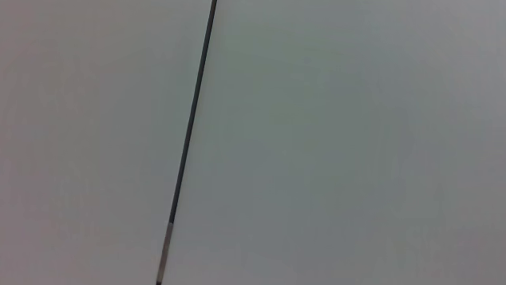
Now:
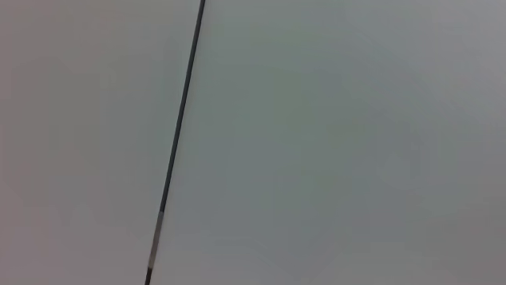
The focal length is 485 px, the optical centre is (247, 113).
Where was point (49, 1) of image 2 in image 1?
out of view
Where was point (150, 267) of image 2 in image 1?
[159, 281]
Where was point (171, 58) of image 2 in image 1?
[182, 54]
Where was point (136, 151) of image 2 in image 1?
[144, 154]
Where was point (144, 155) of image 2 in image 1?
[153, 158]
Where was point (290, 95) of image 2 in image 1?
[309, 94]
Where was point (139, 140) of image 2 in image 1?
[147, 142]
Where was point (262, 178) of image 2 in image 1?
[280, 184]
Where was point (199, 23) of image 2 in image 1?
[211, 17]
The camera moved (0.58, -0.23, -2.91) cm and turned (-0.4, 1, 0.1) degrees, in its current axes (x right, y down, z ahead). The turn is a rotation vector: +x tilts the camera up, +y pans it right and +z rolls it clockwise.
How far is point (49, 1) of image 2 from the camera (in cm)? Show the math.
Same point in image 1: out of view, so can't triangulate
Depth by eye ≈ 38.8 cm
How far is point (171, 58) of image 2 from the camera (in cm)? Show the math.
Same point in image 1: (182, 54)
Lens distortion: small
Corrected for the turn = (182, 54) rotated by (0.4, -1, -0.1) degrees = (173, 51)
Shift in y = 51 - 58 = -7 px, too small to triangulate
Depth by eye ≈ 40.7 cm
